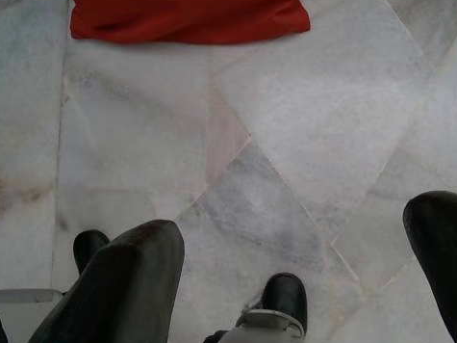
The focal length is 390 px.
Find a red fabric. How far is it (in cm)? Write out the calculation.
Position in the image: (197, 11)
Edges: (73, 10), (304, 10)
Span in the image = 304 - 73 = 231 px
Actual span ~ 36.1 cm
Distance = focal length * actual span / span in the image = 390 * 36.1 / 231 = 60.9 cm
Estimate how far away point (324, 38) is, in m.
0.61
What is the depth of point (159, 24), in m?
0.59
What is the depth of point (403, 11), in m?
0.60
